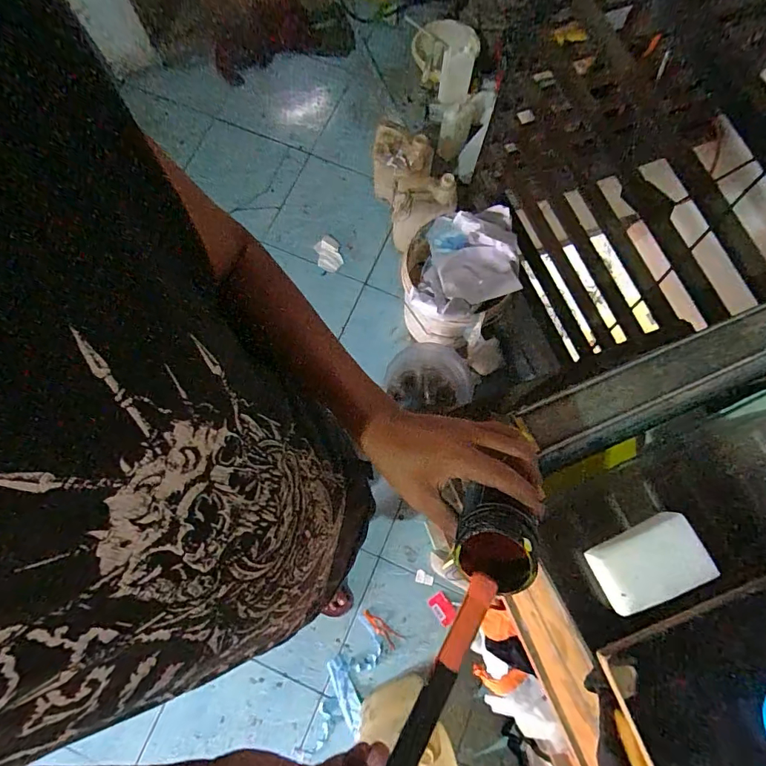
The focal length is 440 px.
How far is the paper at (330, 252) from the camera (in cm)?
156.1
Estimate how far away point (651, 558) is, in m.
0.381
